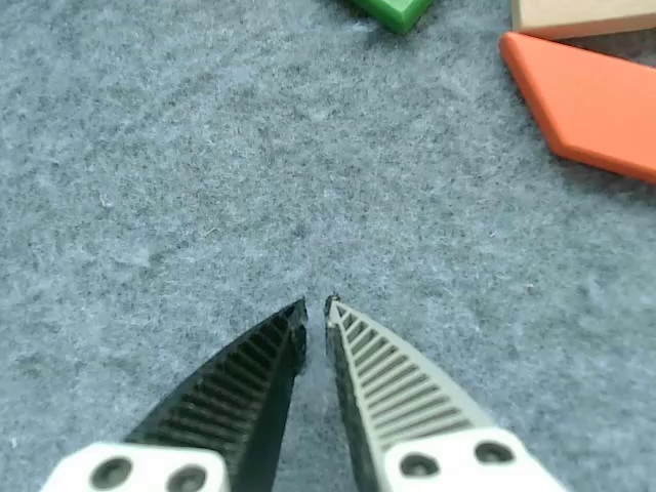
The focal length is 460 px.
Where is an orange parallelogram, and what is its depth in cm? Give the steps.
Position in the image: (590, 101)
Edges: (565, 157), (594, 52)
Size in the image = sqrt((594 - 565)^2 + (157 - 52)^2) = 109 px
Physical size ≈ 2.6 cm
Distance from the camera = focal length * physical size / size in the image = 460 * 2.6 / 109 = 11.0 cm
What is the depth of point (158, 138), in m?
0.144
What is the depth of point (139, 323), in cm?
14.2
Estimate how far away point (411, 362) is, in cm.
9.8
